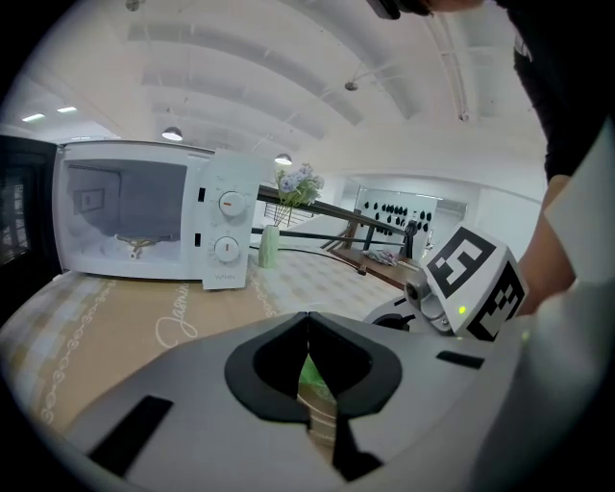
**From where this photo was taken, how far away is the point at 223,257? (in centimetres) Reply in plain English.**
The estimated depth of the point at 223,257 from the camera is 22.0 cm.

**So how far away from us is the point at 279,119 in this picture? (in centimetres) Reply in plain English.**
The point at 279,119 is at a depth of 331.2 cm.

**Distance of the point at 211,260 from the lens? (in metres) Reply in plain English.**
The distance from the camera to the point at 211,260 is 0.226 m.

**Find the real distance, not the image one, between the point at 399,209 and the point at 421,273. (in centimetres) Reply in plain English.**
Measured point to point, the point at 399,209 and the point at 421,273 are 503.8 cm apart.

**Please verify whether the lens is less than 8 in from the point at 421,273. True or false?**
True.

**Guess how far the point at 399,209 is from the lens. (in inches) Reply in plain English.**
Along the camera's viewing axis, the point at 399,209 is 162.0 in out.

